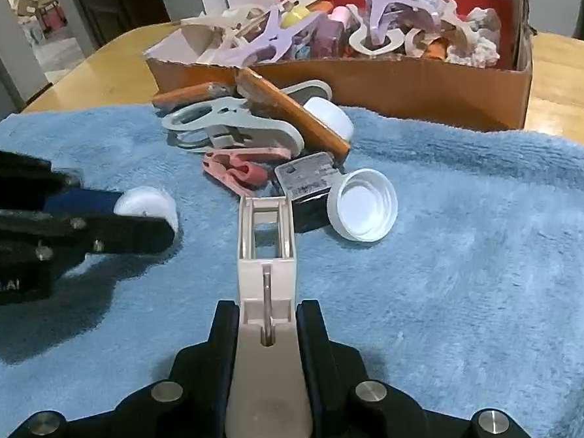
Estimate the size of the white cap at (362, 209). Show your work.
Physical size ~ 3.2 cm
Edges: (362, 169), (362, 241)
Apparent size = 241 - 169 = 72 px
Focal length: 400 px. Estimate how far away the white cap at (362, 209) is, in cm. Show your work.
Depth = focal length * physical size / apparent size = 400 * 3.2 / 72 = 17.8 cm
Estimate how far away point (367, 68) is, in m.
0.203
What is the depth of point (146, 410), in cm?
6.9
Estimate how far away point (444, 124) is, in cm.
20.8
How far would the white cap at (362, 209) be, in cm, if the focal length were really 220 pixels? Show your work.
Depth = focal length * physical size / apparent size = 220 * 3.2 / 72 = 9.8 cm
